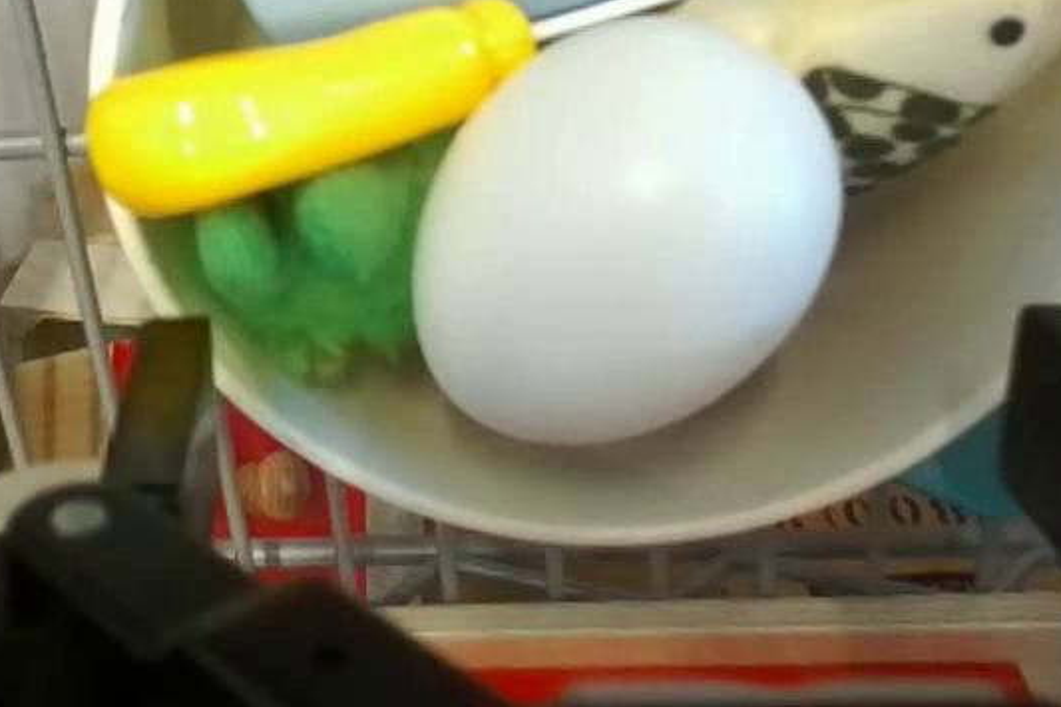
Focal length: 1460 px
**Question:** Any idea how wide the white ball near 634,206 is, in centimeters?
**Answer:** 5 centimeters

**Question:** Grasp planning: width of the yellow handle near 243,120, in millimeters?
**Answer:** 15 millimeters

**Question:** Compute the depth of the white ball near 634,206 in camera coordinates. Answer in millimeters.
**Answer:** 155 millimeters

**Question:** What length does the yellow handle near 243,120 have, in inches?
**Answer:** 2 inches

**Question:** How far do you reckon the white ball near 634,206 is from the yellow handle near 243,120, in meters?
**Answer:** 0.04 meters

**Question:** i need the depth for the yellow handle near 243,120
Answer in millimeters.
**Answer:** 165 millimeters

